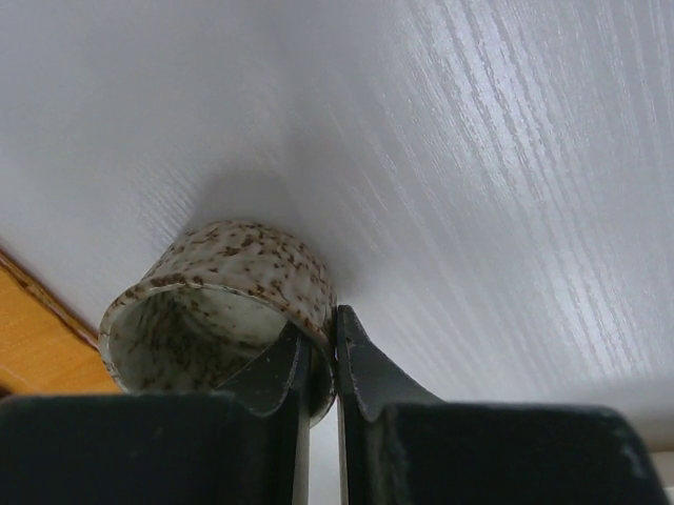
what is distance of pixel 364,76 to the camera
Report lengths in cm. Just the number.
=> 11.2
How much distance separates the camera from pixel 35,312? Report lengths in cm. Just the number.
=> 16.5
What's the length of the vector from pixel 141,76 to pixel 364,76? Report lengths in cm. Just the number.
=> 6.2
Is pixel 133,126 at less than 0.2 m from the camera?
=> yep
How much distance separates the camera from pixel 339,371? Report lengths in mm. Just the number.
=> 87
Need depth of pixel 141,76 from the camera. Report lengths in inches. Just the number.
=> 4.5
